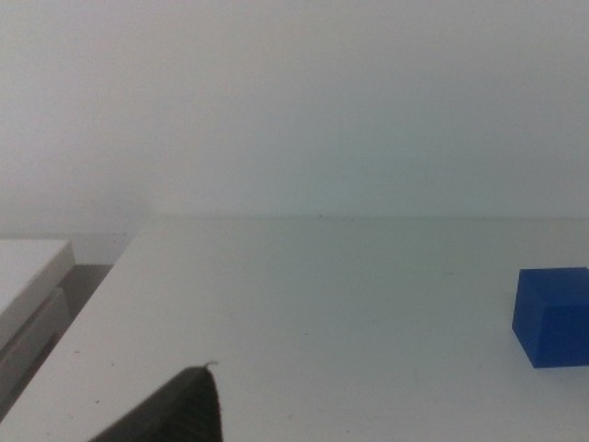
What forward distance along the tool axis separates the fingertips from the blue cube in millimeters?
about 266 millimetres
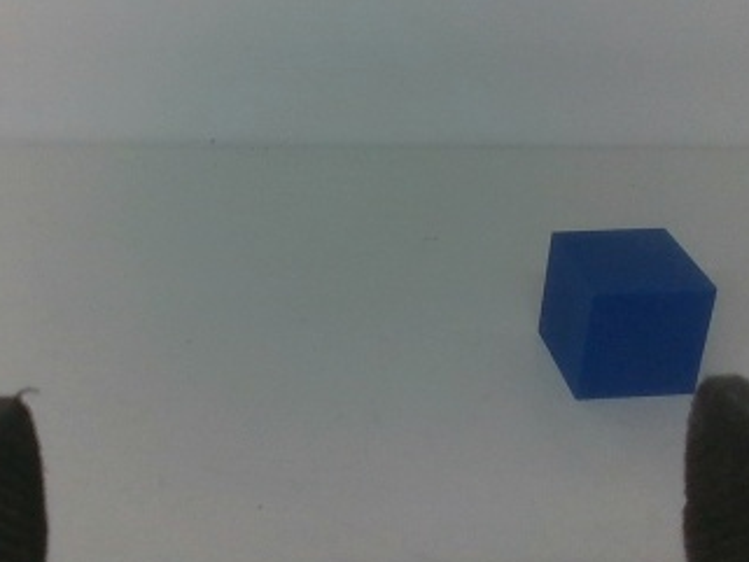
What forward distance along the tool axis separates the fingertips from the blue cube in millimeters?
about 265 millimetres
